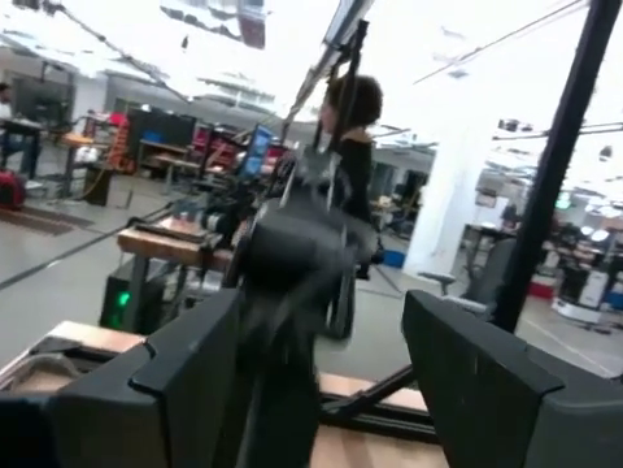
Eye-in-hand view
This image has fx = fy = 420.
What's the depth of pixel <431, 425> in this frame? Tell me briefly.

Roughly 0.74 meters from the viewpoint.

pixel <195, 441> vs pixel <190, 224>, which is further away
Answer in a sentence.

Pixel <190, 224> sits farther back.

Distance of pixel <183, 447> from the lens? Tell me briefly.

Around 0.07 meters.

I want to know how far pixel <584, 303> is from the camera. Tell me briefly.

Estimated at 5.49 meters.

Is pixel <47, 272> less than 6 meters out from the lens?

yes

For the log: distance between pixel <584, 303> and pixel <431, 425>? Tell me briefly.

approx 5.78 meters

